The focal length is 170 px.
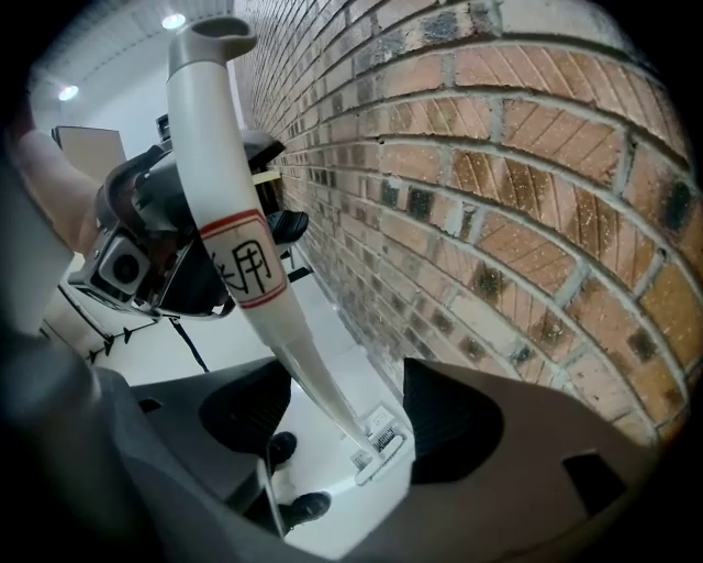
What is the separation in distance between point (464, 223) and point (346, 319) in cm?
74.7

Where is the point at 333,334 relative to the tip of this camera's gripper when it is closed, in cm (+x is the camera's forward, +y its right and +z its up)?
(77.3, -6.5, -25.5)

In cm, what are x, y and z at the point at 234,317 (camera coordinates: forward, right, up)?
(100.0, -77.2, -26.6)

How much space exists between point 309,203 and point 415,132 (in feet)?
1.952

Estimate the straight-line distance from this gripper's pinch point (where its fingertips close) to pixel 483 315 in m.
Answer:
0.215

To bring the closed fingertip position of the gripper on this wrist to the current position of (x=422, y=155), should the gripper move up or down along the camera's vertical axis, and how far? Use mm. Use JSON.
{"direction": "up", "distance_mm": 216}

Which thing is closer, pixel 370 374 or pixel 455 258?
pixel 455 258

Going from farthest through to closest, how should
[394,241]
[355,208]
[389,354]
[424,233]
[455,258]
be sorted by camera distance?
[389,354] > [355,208] > [394,241] > [424,233] > [455,258]

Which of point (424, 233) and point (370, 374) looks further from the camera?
point (370, 374)

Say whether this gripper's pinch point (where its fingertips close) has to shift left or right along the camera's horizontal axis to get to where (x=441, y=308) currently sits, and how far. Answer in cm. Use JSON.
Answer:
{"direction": "right", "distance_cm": 17.1}

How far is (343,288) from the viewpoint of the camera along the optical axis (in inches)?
28.32

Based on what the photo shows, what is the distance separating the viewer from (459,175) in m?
0.150

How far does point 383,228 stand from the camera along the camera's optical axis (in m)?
0.318

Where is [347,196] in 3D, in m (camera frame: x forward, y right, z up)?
(0.388, 0.003, 0.206)

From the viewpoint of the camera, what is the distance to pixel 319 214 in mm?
627

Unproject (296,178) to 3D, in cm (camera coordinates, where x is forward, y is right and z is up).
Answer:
(71.7, -24.6, 48.7)

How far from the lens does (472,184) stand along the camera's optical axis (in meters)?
0.142

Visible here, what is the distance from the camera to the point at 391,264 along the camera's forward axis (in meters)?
0.346

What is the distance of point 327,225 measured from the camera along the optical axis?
23.28 inches

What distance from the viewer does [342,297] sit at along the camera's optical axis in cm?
79.0

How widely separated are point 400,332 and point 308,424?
572 millimetres

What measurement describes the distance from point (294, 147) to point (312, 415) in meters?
1.122

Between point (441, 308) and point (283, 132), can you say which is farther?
point (283, 132)

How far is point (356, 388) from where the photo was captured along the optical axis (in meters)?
0.664

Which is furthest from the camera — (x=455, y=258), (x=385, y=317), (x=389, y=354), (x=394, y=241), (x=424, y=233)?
(x=389, y=354)

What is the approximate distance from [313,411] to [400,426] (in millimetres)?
361

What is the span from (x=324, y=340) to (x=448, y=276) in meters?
0.765
